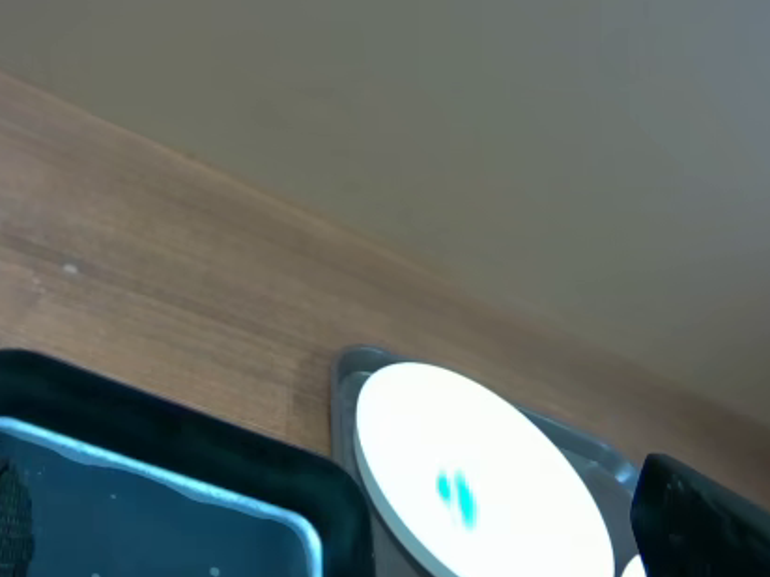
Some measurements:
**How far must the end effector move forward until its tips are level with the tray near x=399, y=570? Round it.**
0.14 m or so.

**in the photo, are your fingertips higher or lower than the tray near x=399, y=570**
The fingertips are higher in the photo.

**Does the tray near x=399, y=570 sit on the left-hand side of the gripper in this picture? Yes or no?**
No

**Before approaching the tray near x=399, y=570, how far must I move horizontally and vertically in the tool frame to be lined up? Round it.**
Go 0.04 m right and 0.20 m down.

